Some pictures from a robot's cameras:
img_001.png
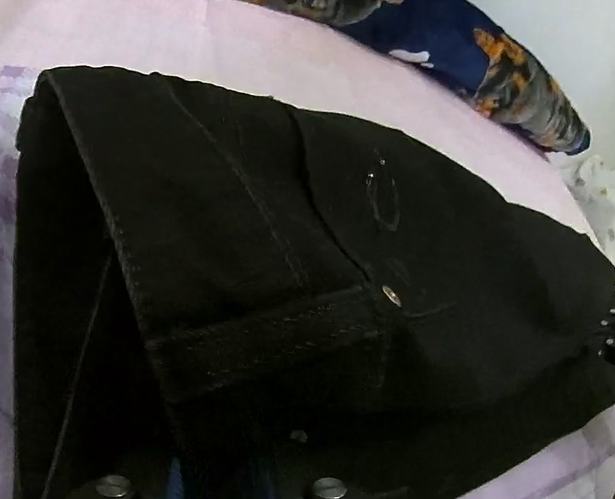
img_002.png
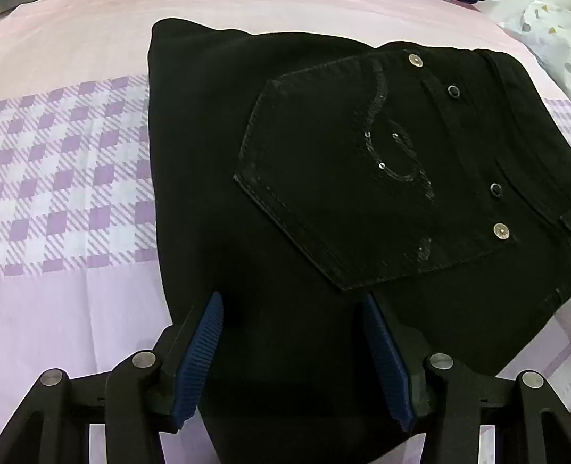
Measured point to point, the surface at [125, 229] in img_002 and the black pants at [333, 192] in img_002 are 10.1 centimetres apart.
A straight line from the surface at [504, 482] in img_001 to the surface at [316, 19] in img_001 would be 47.1 centimetres long.
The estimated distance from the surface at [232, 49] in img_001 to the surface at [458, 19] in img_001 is 34.3 centimetres.
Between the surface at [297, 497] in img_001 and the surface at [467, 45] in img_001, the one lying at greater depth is the surface at [467, 45] in img_001.
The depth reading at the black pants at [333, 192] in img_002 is 13.9 centimetres.
